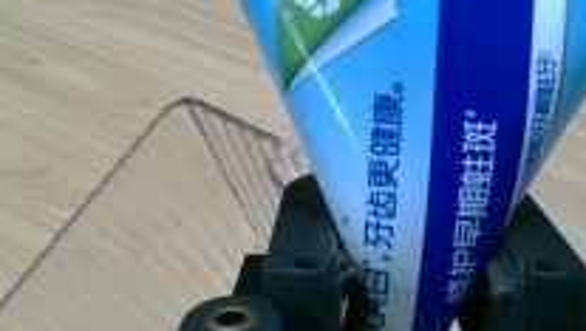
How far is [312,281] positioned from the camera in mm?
73

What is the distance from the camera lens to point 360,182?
7.4 cm

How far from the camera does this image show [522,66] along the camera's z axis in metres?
0.065

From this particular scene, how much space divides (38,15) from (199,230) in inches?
12.04

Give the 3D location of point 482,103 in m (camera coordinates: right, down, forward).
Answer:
(0.021, -0.007, 0.067)

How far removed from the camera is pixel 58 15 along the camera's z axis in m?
0.430

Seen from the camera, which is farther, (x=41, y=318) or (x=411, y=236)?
(x=41, y=318)

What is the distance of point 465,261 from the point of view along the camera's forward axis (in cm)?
7.6

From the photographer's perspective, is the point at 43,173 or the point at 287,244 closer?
the point at 287,244

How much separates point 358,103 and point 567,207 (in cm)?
20.4

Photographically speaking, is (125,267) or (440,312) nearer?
(440,312)

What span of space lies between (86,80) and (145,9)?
0.064 meters

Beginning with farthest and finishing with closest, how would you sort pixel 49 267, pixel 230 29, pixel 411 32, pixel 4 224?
1. pixel 230 29
2. pixel 4 224
3. pixel 49 267
4. pixel 411 32

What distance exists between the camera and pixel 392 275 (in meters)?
0.078

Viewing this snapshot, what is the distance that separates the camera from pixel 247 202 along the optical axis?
0.191 m

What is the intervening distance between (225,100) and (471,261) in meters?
0.271

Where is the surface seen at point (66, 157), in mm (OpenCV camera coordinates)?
(-120, -4, 342)

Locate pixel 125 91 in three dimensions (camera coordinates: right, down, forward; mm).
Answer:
(-94, -41, 363)

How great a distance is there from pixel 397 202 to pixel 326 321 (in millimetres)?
17

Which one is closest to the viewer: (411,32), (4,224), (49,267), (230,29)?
(411,32)

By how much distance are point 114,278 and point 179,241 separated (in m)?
0.023

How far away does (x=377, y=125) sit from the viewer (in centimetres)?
7.0

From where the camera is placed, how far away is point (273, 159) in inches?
6.16
